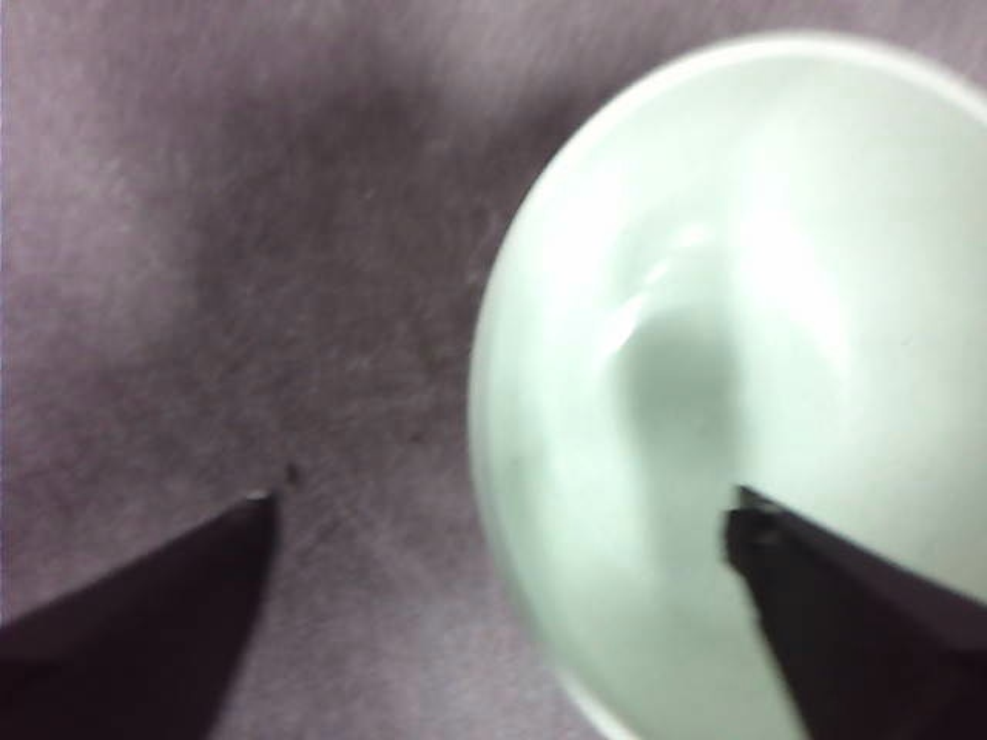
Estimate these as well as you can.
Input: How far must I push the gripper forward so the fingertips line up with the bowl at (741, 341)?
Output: About 6.0 centimeters, forward only.
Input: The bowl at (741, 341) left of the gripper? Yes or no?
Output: no
